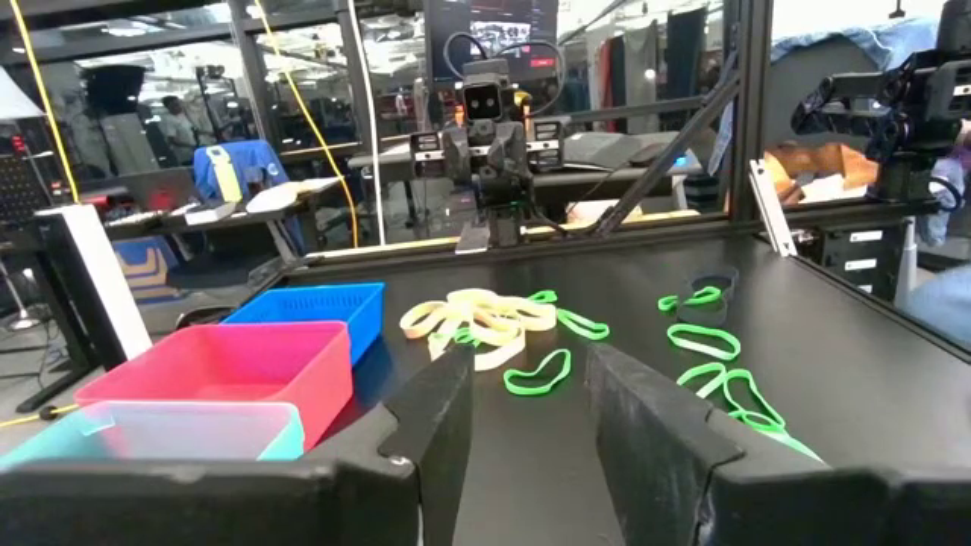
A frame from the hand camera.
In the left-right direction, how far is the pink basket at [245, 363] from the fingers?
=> Left: 25.1 centimetres.
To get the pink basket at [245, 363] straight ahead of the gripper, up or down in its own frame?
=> Down.
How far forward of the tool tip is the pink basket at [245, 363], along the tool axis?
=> 32.3 centimetres.
